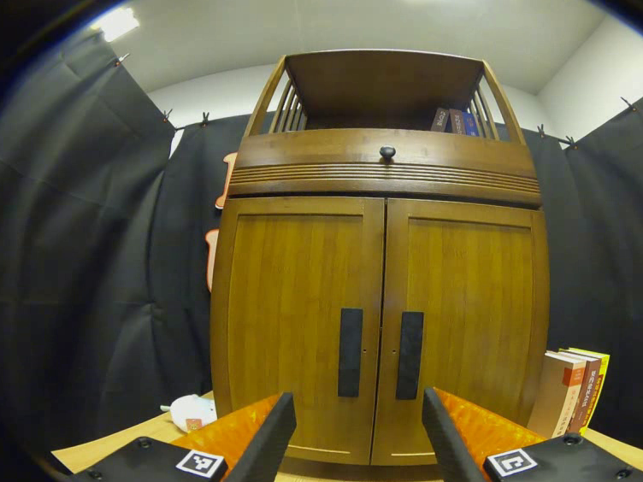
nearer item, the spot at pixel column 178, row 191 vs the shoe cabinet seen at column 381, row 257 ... The shoe cabinet seen at column 381, row 257
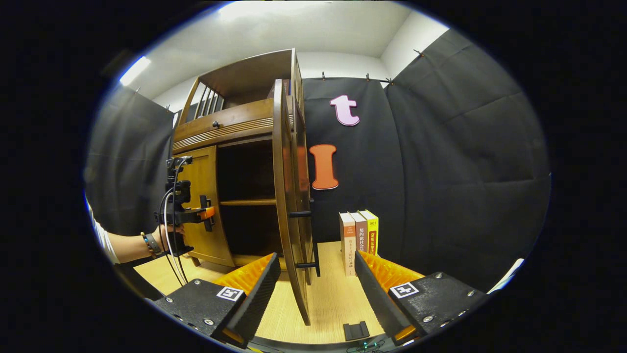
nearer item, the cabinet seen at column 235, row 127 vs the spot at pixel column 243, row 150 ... The cabinet seen at column 235, row 127
